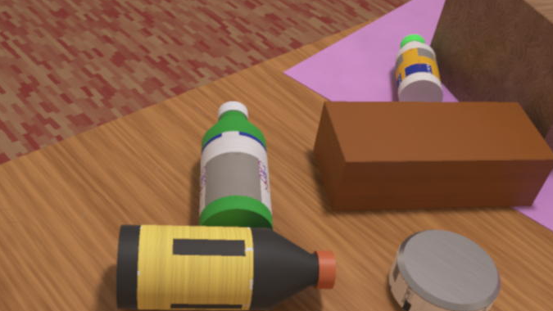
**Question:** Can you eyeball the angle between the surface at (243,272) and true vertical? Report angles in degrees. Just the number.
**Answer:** 45

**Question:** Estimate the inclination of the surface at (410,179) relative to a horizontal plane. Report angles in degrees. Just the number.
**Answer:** 90

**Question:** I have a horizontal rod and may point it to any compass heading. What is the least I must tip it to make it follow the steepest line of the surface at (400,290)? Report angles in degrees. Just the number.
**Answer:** 90

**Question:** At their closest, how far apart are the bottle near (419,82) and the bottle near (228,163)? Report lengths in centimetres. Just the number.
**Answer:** 18

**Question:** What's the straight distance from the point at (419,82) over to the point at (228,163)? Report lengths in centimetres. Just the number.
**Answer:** 27

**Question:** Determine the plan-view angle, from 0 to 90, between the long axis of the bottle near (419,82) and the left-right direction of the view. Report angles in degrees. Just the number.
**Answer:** 86

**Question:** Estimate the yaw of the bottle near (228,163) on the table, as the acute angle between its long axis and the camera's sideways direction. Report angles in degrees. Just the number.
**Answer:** 86

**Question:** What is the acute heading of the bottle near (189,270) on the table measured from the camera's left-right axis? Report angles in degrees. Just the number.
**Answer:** 5

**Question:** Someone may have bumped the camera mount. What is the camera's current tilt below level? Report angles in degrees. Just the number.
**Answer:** 40

